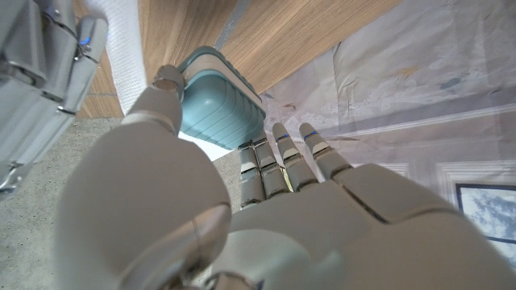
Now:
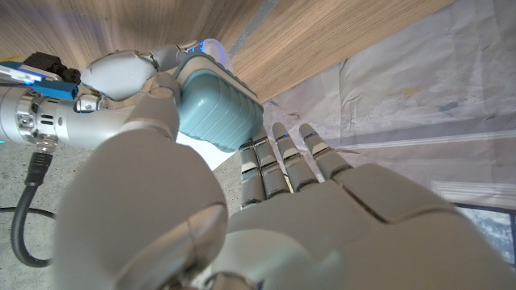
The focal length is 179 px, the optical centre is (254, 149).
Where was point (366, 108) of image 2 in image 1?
[363, 92]
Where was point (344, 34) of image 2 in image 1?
[336, 15]
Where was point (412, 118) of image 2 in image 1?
[412, 98]
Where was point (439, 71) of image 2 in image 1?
[438, 46]
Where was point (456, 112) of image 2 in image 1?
[459, 88]
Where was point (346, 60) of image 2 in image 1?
[339, 43]
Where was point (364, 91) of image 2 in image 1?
[359, 75]
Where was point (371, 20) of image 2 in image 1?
out of view
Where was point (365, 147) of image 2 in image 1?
[364, 133]
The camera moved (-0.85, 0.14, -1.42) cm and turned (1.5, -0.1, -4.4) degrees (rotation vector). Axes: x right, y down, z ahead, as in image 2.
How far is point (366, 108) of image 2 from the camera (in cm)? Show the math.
In image 1: (363, 92)
Lens distortion: small
Corrected for the turn = (363, 92) rotated by (-1.5, 0.1, 4.4) degrees = (366, 106)
Shift in y = 106 - 108 = -2 px, too small to triangulate
Estimated depth ≈ 39.3 cm
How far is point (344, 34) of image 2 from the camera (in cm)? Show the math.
In image 1: (336, 15)
Lens distortion: small, but non-square pixels can throw off triangulation
Estimated depth ≈ 34.3 cm
